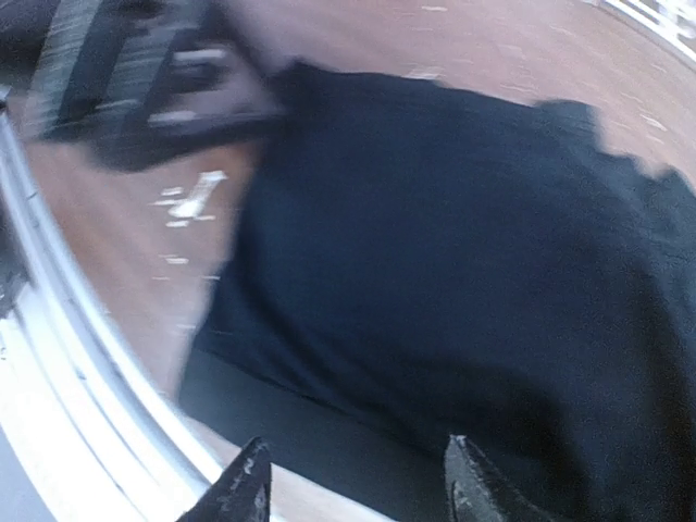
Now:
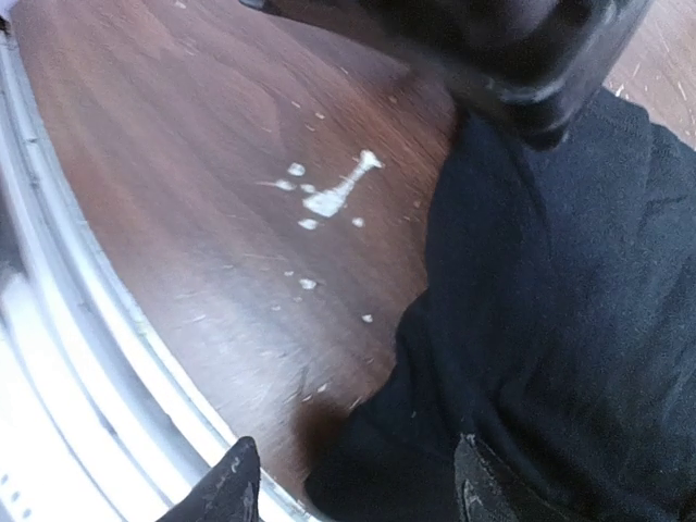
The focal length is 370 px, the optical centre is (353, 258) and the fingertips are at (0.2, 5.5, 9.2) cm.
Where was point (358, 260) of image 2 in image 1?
[212, 241]
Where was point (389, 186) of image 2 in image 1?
[229, 192]
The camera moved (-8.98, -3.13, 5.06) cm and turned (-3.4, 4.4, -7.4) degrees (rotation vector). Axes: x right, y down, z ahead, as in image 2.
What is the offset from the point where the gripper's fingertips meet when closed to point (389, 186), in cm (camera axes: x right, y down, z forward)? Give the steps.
Same point in image 1: (229, 192)
Lens distortion: small
Corrected for the turn = (229, 192) rotated by (3.4, -4.4, 7.4) degrees = (206, 149)
Parallax in x = 206 - 389 = -183 px
Pixels from centre = 206 - 353 = -147 px
Depth = (focal length * move right - pixels from centre * move ahead) / parallax = (370 * (-8.98) - (-147) * 5.06) / (-183) = (-3322.6 - (-743.82)) / (-183) = -2578.78 / (-183) = 14.1 cm
Right of the camera = (x - centre x) * depth / focal length = (389 - 353) * 14.1 / 370 = 1.4 cm
Down from the camera = (y - centre y) * depth / focal length = (186 - 258) * 14.1 / 370 = -2.7 cm
From the fingertips = (right, down, depth) - fingertips = (1.4, -2.7, 14.1) - (0.2, 5.5, 9.2) = (1.2, -8.2, 4.9) cm
Between the fingers? no
